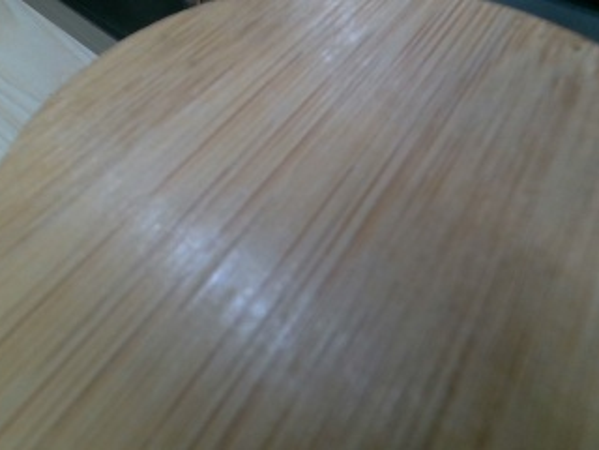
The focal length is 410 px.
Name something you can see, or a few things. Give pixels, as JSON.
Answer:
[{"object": "round lid", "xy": [332, 246]}]

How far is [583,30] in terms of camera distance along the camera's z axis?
21.6 centimetres

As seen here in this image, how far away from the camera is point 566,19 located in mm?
221

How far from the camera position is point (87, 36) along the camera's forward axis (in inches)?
8.36

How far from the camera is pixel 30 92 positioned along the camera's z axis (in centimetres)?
19.3
